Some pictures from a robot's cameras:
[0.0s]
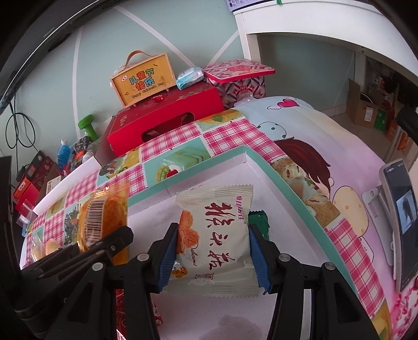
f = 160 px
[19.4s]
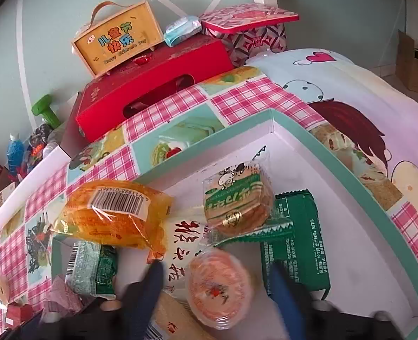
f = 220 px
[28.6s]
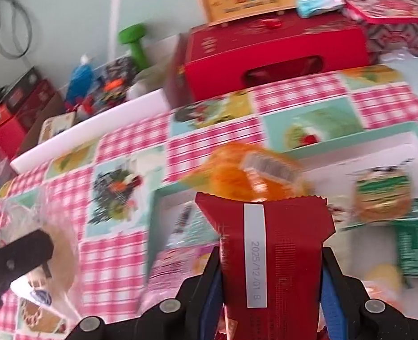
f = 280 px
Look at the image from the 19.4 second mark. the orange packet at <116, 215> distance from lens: 149 mm
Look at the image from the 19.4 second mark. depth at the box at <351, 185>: 138 mm
